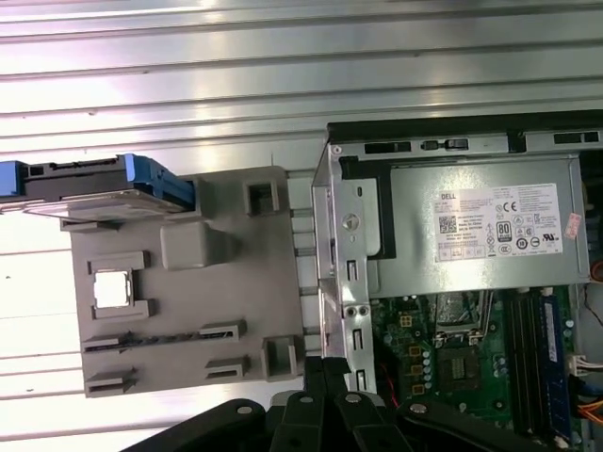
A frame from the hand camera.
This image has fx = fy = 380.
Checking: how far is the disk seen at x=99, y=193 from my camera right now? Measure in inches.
Roughly 8.7 in from the viewpoint.
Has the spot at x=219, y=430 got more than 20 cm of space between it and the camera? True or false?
False.
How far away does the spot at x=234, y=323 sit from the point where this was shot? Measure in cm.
Approximately 35.4 cm.
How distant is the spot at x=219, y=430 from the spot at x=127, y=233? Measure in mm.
309 mm or so.
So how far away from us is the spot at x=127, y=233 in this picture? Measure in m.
I'd say 0.365 m.
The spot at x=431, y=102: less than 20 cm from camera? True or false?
False.
